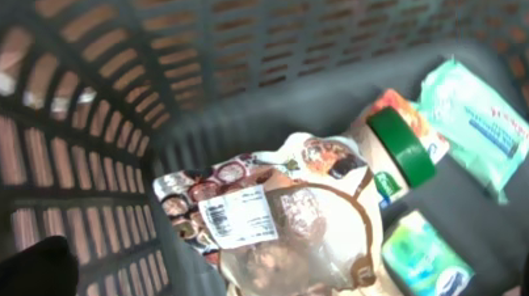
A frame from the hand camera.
Q1. To end up at the teal packet located at (466,110), should the grey grid basket located at (137,0) be nudged left or right?
A1. right

Q2. Does the teal packet located at (466,110) have a width above 3.2 centimetres? Reply YES or NO.
A2. YES

Q3. Is the teal packet located at (466,110) supposed to come closer to the camera or go farther from the camera to get to the grey grid basket located at (137,0)?
A3. closer

